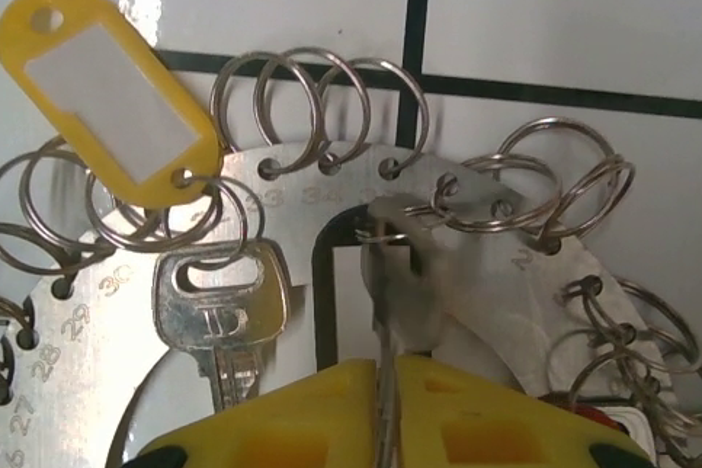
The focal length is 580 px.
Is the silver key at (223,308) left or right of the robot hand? left
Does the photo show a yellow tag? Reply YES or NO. YES
